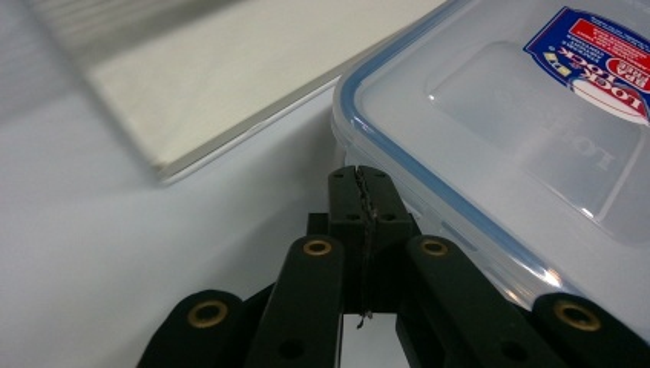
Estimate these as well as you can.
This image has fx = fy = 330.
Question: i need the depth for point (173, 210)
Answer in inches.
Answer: Roughly 6.0 inches from the viewpoint.

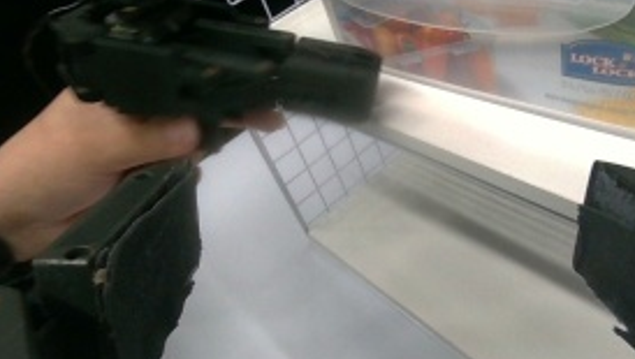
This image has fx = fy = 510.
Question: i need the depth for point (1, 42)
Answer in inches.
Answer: Roughly 23.6 inches from the viewpoint.

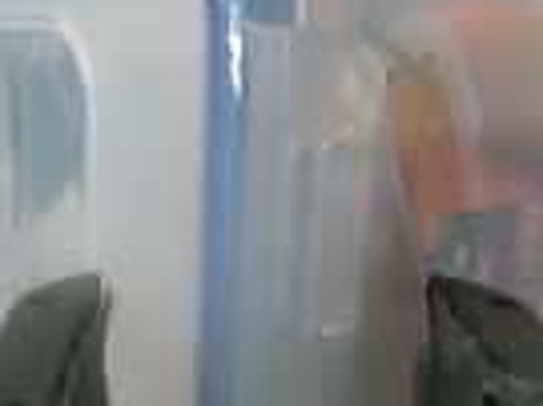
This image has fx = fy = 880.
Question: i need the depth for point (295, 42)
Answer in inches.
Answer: Roughly 3.4 inches from the viewpoint.

